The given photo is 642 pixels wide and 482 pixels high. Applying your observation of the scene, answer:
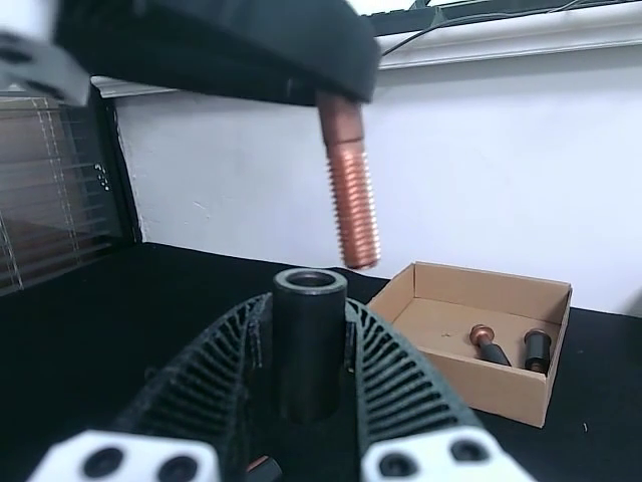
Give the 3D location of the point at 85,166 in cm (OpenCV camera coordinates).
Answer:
(-36.9, -11.2, 67.9)

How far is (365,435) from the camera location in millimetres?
81

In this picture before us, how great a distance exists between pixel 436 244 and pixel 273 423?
0.264m

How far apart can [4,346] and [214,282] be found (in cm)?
22.8

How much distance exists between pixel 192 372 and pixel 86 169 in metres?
0.691

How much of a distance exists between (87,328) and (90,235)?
256 mm

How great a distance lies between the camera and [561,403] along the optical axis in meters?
0.325

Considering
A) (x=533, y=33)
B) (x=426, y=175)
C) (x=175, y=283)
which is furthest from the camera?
(x=175, y=283)

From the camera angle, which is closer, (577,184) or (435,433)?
(435,433)

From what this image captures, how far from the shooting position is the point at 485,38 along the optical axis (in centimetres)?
38.9

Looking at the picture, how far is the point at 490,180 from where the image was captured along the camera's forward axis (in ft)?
1.476

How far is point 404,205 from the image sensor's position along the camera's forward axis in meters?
0.503

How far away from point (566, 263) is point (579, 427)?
0.182m

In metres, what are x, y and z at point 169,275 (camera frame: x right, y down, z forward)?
(-0.224, 0.047, 0.622)

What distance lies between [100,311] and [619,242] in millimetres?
551

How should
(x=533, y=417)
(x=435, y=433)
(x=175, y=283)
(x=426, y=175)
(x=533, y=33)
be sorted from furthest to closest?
(x=175, y=283)
(x=426, y=175)
(x=533, y=33)
(x=533, y=417)
(x=435, y=433)

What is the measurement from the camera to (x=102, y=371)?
0.414 metres

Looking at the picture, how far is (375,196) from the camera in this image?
0.517 m

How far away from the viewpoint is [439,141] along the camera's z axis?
46.2 cm

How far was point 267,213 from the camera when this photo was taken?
60.4 cm

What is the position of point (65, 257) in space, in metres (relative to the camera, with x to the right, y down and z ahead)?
(-0.396, 0.024, 0.674)

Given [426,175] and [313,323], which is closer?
[313,323]

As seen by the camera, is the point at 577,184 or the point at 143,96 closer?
the point at 577,184
